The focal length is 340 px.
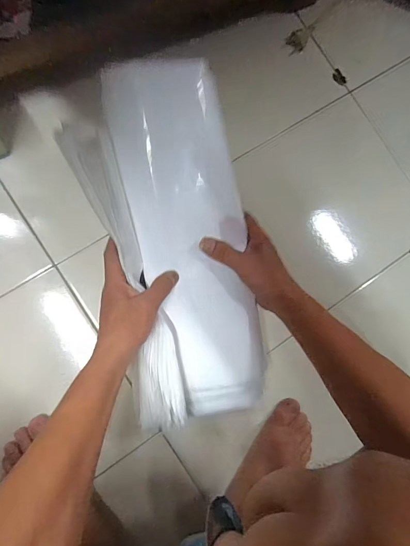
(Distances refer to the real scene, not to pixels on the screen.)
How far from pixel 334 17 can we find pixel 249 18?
15.5cm

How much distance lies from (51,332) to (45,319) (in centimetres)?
2.2

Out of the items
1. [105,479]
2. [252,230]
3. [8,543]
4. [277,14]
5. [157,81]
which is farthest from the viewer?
[277,14]

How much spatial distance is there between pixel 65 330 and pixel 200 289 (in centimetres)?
27.8

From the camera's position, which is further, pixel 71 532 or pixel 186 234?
pixel 186 234

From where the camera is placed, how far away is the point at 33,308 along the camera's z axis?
0.549 metres

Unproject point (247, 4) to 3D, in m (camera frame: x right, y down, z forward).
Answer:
(0.078, -0.490, 0.618)

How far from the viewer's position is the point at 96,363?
1.110 feet

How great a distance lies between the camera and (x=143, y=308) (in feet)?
1.233

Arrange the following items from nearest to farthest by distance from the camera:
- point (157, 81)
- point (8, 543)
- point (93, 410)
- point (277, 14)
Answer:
1. point (8, 543)
2. point (93, 410)
3. point (157, 81)
4. point (277, 14)

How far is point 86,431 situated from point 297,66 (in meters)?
0.688

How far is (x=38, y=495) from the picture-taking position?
10.32 inches

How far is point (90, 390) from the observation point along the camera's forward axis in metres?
0.323

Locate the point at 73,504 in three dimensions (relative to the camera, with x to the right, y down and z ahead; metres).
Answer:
(-0.108, 0.190, 0.277)

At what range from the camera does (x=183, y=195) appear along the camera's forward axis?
1.309 ft

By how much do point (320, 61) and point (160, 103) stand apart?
0.420 m

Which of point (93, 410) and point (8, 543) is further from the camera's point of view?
point (93, 410)

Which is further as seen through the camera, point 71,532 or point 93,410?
point 93,410

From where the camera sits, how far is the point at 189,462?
1.683 ft

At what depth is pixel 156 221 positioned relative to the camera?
0.403 meters

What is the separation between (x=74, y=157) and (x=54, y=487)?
29.8cm

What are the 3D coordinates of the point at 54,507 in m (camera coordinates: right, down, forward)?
(-0.118, 0.184, 0.266)

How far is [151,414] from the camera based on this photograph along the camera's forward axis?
0.425m
